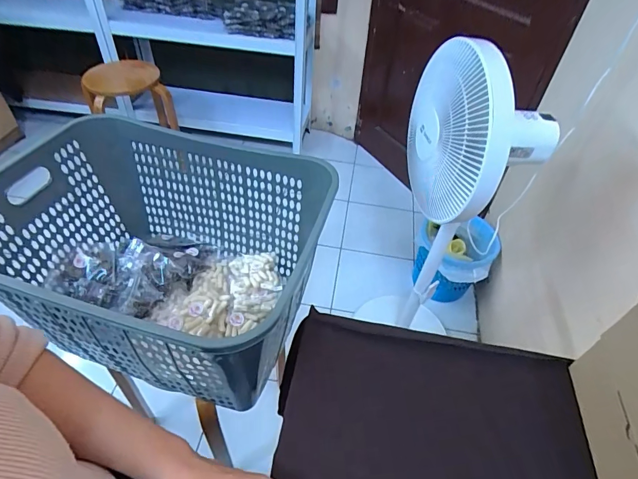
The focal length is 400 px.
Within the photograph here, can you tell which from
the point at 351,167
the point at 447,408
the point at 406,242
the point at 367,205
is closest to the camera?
the point at 447,408

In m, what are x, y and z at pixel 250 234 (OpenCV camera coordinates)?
(-0.161, -0.013, 0.953)

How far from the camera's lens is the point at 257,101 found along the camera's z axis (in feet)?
7.676

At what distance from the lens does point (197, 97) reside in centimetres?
249.5

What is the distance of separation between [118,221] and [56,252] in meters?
0.165

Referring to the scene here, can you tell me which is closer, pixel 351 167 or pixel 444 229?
pixel 444 229

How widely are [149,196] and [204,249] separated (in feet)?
0.583

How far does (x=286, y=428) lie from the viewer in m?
0.453

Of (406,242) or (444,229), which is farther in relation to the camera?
(406,242)

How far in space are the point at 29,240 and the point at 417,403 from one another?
2.435 feet

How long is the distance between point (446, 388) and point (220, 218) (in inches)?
25.31

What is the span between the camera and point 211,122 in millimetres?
2005

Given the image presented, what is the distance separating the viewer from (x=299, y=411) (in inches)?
18.37

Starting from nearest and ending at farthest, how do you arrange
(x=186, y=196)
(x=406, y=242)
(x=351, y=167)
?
(x=186, y=196)
(x=406, y=242)
(x=351, y=167)

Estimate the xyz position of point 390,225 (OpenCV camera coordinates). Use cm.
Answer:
(33.7, -6.6, 189.3)

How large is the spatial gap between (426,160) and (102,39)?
64.37 inches

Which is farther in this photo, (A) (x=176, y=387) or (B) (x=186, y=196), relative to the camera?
(B) (x=186, y=196)

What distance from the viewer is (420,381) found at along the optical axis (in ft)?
1.604

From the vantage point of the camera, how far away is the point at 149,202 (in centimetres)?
96.9

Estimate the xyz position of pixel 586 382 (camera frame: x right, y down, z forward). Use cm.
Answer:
(31.1, 16.6, 47.3)

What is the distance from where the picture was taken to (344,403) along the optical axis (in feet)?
1.563

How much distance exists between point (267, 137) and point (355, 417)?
1.726 m

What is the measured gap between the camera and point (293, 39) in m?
1.871
